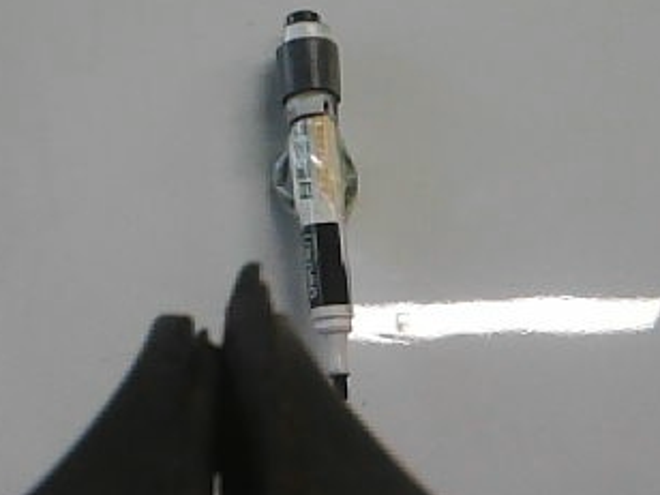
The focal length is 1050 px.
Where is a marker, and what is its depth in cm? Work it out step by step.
Pixel: (311, 168)
Edges: (313, 11), (313, 331)
Apparent span = 331 − 11 = 320 px
True span ≈ 11.4 cm
Depth = focal length × true span ÷ apparent span = 1050 × 11.4 ÷ 320 = 37.4 cm
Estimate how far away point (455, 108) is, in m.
0.394
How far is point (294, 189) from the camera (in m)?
0.368
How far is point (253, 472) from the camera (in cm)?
9.3
